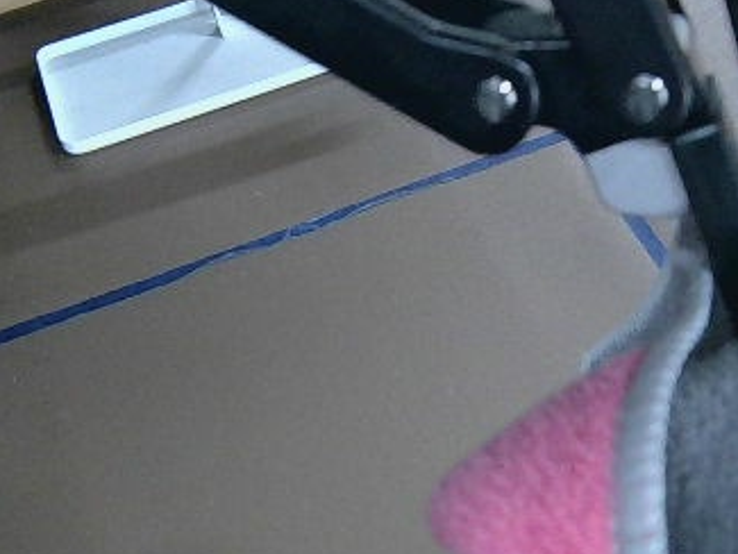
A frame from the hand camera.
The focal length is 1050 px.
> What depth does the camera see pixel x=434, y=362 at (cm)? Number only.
53.9
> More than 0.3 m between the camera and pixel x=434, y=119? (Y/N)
N
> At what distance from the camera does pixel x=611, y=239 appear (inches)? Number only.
22.5
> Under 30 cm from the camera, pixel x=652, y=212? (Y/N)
Y
